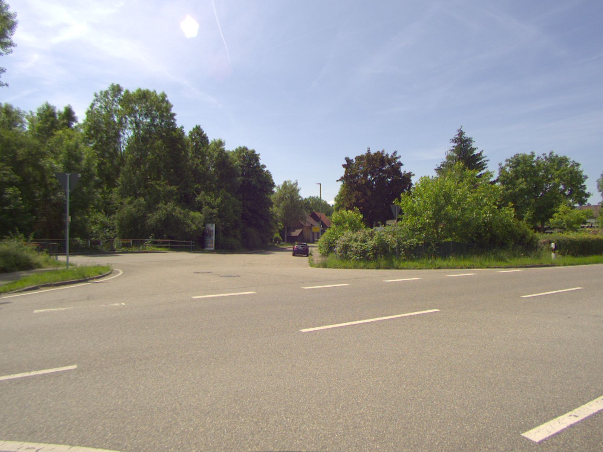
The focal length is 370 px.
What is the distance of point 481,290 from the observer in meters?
8.85

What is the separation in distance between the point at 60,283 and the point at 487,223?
19988mm

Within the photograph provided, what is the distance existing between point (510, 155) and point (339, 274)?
67.0 m

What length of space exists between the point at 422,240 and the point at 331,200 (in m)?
59.9

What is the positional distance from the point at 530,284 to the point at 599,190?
39.6 metres

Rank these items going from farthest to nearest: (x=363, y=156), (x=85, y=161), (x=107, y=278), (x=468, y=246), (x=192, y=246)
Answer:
1. (x=363, y=156)
2. (x=192, y=246)
3. (x=85, y=161)
4. (x=468, y=246)
5. (x=107, y=278)

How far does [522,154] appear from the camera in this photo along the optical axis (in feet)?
222

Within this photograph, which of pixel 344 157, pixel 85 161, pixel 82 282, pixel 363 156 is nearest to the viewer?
pixel 82 282

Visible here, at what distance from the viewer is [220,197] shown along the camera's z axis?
4578 centimetres

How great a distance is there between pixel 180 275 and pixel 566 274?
41.6 ft

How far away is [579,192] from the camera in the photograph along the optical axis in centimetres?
6047

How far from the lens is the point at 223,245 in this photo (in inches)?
1686

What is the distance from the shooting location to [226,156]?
49.9 meters

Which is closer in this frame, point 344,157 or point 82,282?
point 82,282

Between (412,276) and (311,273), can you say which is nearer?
(412,276)

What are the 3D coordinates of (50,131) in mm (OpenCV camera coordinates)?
(-26809, -9701, 38812)

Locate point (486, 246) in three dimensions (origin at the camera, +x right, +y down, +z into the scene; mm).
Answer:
(10155, 1073, 20765)

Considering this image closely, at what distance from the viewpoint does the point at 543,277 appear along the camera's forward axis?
11.5 metres

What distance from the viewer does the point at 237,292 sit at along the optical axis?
28.7 feet

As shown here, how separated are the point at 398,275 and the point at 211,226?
31.0 m

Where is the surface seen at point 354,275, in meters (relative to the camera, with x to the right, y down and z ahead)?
(1.77, 1.59, 12.55)

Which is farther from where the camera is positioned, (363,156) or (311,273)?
(363,156)

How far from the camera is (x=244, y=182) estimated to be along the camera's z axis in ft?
192
